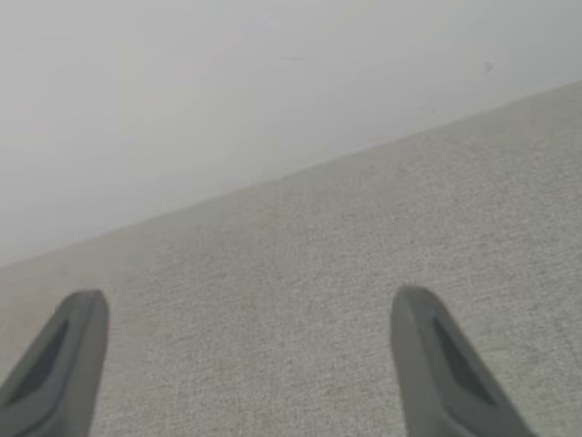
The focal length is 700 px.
farther object (pixel (x=551, y=212) | pixel (x=324, y=92)) = pixel (x=324, y=92)
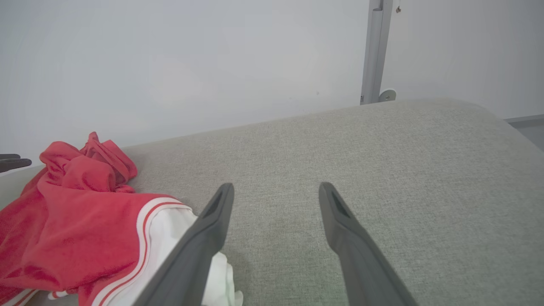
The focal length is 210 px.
farther object (pixel (x=158, y=207) | pixel (x=230, y=176)) = pixel (x=230, y=176)
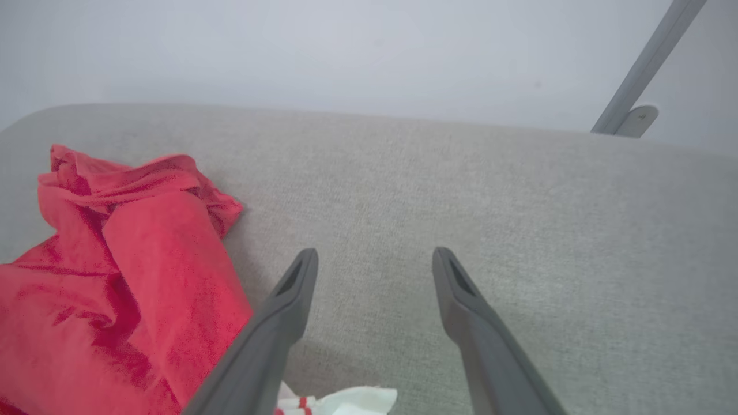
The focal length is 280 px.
farther object (pixel (x=127, y=309) | pixel (x=195, y=320)) = pixel (x=127, y=309)
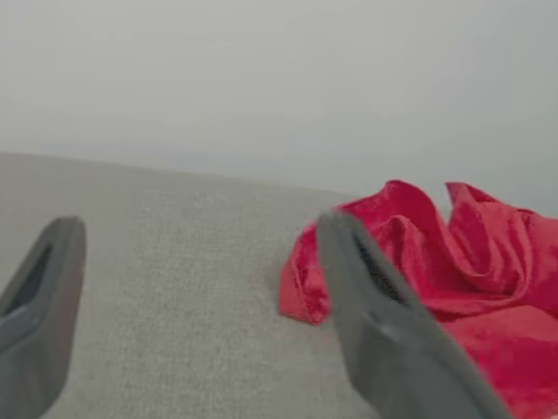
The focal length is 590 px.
farther object (pixel (x=284, y=342) | pixel (x=312, y=39)) = pixel (x=312, y=39)
